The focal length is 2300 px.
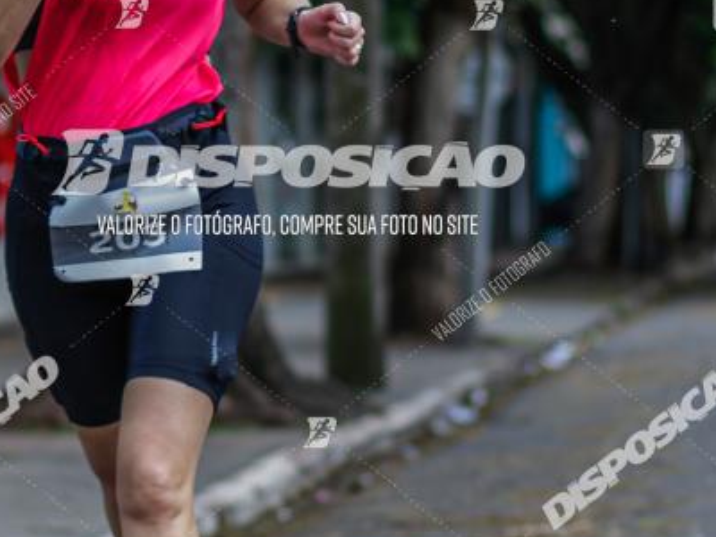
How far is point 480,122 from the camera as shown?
18872 millimetres

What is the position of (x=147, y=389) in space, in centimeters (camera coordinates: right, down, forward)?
(-37, 21, 409)

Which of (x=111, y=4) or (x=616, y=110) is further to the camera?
(x=616, y=110)

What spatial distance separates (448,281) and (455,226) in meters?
7.69

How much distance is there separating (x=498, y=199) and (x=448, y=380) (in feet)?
109

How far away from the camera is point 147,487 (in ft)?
13.2

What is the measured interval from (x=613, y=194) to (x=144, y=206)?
29.2 meters

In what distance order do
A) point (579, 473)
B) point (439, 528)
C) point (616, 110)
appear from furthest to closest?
point (616, 110), point (579, 473), point (439, 528)

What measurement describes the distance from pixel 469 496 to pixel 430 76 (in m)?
8.71

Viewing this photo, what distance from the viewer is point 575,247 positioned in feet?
109

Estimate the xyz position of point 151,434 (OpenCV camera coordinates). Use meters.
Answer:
(-0.36, 0.29, 4.05)

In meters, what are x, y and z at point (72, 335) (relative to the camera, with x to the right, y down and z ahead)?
(-0.53, 0.13, 4.28)

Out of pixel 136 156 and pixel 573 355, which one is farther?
pixel 573 355

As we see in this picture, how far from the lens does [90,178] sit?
4.12 metres

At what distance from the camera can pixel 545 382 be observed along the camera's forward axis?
15788 mm

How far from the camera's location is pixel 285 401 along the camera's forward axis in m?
11.8

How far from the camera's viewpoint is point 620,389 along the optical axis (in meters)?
14.6

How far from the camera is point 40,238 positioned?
4.22 meters

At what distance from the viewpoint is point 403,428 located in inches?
464

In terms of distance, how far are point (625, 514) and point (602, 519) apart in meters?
0.16

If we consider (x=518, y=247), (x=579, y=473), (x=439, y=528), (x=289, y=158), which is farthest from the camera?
(x=518, y=247)

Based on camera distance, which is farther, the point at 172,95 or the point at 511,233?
the point at 511,233

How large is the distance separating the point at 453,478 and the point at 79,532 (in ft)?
8.94
